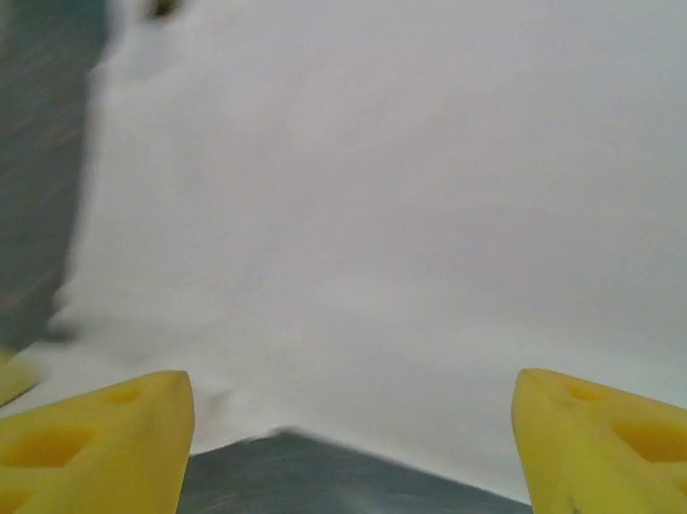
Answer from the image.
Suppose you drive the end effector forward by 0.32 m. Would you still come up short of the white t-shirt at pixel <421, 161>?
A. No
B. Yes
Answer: A. No
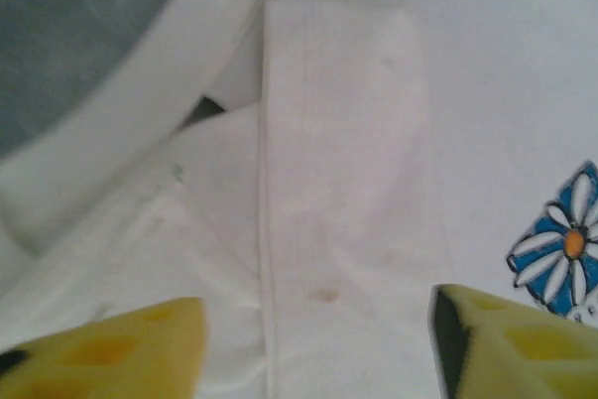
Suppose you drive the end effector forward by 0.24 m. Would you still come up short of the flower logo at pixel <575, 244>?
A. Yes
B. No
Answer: B. No
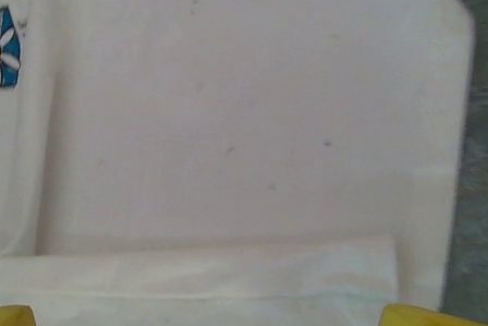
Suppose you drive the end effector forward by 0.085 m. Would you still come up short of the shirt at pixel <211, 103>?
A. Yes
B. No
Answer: A. Yes
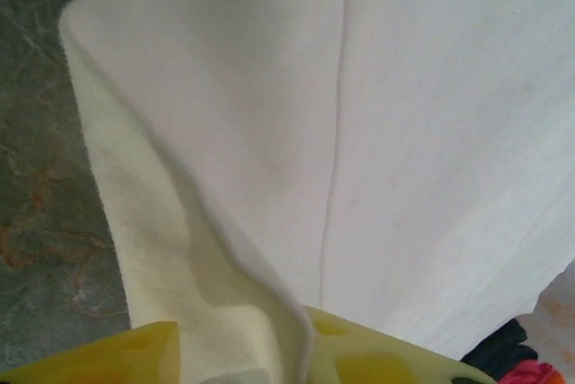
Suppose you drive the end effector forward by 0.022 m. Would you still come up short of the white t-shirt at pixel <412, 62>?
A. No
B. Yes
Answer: B. Yes
